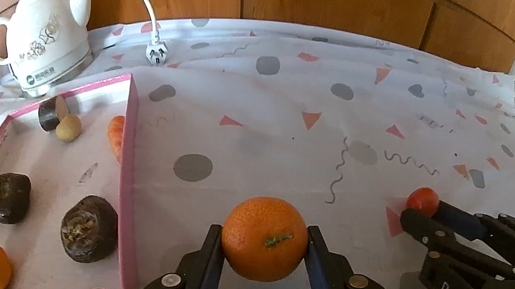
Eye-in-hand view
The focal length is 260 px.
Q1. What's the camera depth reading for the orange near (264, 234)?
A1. around 3.8 in

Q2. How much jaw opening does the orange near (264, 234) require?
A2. around 1.4 in

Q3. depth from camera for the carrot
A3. around 7.4 in

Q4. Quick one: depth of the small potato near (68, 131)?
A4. around 7.3 in

